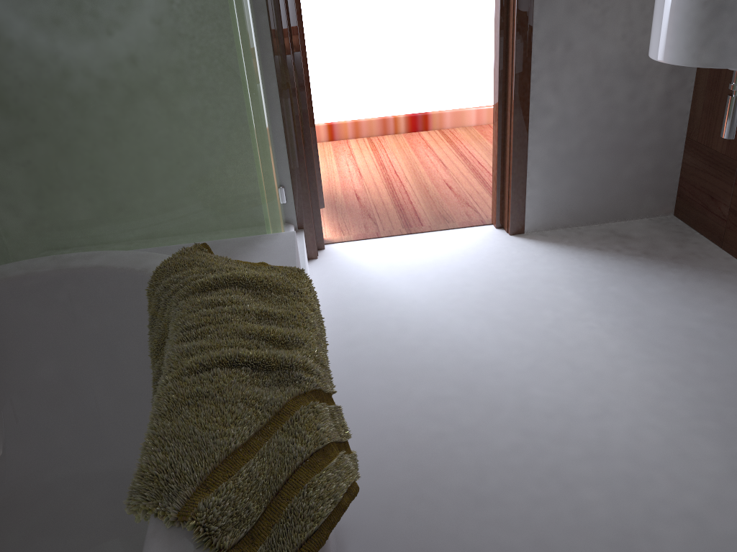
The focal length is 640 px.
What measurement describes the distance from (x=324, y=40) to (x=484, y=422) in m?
2.67

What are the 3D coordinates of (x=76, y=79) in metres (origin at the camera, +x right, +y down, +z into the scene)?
(-0.62, -0.42, 1.35)

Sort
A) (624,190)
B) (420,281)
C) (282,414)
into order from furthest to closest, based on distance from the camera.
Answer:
(624,190) → (420,281) → (282,414)

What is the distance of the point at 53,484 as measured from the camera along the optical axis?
4.53ft

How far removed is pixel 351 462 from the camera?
1.01 metres

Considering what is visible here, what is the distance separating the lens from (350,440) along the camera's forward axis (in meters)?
1.54

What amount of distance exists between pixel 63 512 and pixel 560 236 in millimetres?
1874

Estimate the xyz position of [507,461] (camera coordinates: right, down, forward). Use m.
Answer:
(0.31, 0.42, 1.44)

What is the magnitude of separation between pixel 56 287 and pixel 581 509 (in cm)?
120

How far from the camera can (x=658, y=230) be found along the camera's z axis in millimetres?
2419

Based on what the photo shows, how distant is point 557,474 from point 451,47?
287 cm

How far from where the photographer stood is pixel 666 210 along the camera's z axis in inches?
98.8

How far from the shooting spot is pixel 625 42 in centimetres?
219

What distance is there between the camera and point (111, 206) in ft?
4.86

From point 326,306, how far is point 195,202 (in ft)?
2.36

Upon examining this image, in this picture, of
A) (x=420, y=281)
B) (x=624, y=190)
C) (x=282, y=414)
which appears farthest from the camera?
(x=624, y=190)

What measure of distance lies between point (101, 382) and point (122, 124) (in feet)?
1.88

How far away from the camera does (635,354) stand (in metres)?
1.75

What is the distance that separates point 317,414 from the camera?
920 mm

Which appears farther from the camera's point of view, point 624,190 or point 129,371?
point 624,190

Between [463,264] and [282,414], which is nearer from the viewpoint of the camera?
[282,414]

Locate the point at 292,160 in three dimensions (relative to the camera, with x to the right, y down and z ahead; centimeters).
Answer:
(-27, -41, 224)

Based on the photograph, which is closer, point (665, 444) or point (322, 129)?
point (665, 444)
